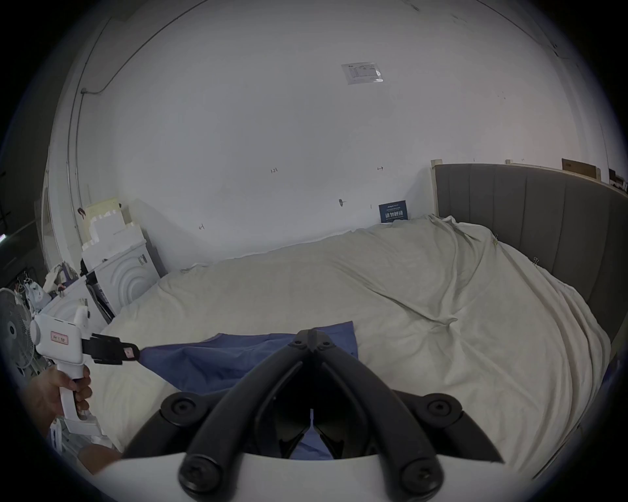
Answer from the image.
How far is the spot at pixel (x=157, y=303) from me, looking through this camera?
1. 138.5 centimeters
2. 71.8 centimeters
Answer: 2.
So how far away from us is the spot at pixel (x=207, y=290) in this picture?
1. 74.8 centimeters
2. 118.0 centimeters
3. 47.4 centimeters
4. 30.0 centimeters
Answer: 1.
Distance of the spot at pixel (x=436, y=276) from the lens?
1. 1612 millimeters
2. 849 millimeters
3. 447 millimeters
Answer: 3.
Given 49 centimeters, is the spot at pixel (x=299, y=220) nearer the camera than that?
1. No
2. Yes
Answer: 1.
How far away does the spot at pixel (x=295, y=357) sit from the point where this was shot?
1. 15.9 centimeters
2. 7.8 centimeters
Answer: 2.
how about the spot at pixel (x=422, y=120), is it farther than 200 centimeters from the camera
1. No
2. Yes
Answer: 1.
